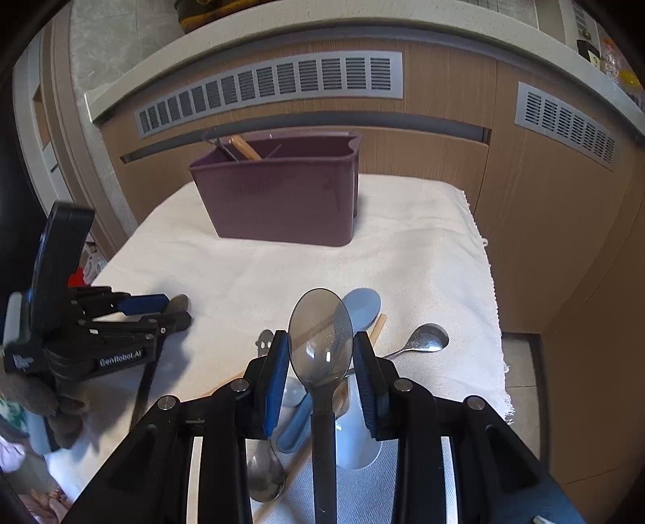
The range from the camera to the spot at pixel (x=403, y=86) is eleven inches.
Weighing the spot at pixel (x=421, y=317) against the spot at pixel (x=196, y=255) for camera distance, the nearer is the spot at pixel (x=421, y=317).
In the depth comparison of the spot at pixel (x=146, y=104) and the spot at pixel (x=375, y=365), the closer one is the spot at pixel (x=375, y=365).
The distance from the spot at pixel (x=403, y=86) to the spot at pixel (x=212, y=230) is fourteen inches.
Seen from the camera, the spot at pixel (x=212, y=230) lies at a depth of thirteen inches.
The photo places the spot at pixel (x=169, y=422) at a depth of two inches.
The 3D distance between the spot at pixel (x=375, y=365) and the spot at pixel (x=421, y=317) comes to five inches.
